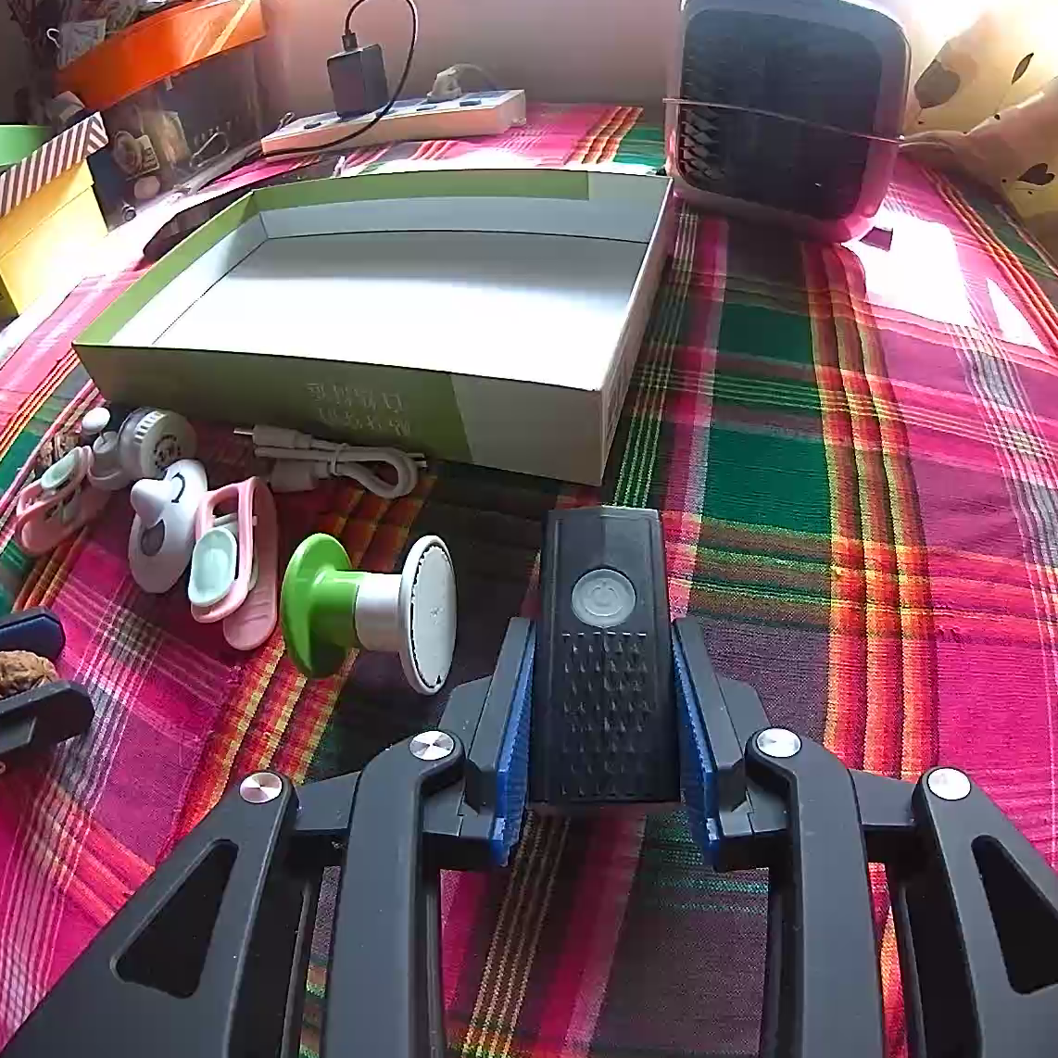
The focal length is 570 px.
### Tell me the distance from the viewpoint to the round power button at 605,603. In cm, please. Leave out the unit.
11.1

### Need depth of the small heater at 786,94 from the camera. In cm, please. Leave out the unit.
20.1

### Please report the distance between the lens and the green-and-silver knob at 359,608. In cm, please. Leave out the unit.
10.7

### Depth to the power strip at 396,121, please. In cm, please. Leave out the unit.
38.5

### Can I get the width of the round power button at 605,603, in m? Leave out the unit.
0.013

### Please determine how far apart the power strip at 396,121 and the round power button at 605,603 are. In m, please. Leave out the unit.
0.465

